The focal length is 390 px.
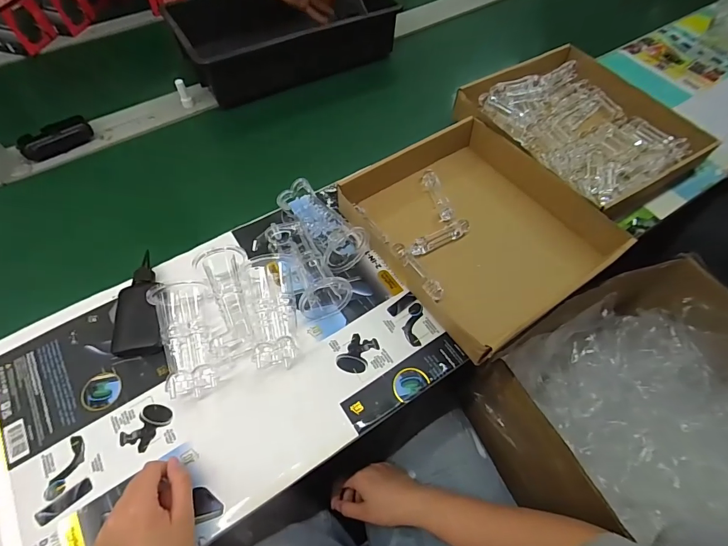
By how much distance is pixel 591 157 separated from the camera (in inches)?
25.16

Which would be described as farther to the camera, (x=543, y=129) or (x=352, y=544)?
(x=543, y=129)

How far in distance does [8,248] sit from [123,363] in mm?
417

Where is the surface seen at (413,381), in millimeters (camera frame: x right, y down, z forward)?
(59, 128, 457)

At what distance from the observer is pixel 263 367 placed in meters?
0.464

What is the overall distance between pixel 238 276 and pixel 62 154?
44.2 cm

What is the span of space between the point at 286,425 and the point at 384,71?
2.326 feet

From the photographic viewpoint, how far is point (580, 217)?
522 millimetres

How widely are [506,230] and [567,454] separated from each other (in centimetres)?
33.8

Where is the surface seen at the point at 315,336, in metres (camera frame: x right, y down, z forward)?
(-0.061, 0.079, 0.485)

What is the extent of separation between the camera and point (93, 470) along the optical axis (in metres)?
0.404

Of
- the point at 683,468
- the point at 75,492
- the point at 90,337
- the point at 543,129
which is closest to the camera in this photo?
the point at 75,492

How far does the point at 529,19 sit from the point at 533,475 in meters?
1.009

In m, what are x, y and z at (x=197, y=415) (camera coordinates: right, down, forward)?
(-0.187, 0.160, 0.434)

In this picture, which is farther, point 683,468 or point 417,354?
point 683,468

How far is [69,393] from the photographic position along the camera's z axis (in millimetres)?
447

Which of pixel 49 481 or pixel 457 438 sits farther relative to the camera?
pixel 457 438

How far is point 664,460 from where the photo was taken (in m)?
0.570

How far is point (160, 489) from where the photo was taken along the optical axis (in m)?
0.365

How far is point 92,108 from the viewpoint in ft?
3.092

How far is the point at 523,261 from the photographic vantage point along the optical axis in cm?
61.9

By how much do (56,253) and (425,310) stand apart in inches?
27.63

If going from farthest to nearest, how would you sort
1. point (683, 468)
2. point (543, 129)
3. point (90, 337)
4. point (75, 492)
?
point (543, 129) → point (683, 468) → point (90, 337) → point (75, 492)
